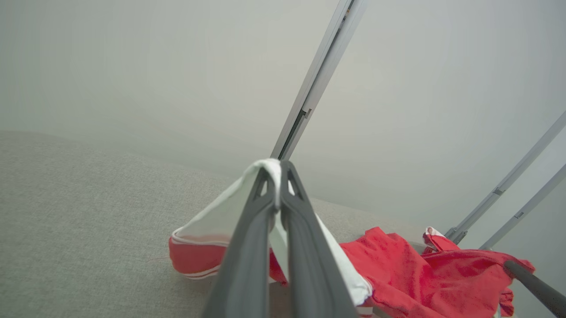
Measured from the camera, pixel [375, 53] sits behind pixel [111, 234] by 400 mm.
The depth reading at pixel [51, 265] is 197 mm.
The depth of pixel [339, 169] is 830 mm.
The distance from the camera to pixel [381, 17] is 607 mm.
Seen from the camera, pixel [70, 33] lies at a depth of 503 mm.
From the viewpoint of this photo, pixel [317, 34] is 600 mm away.
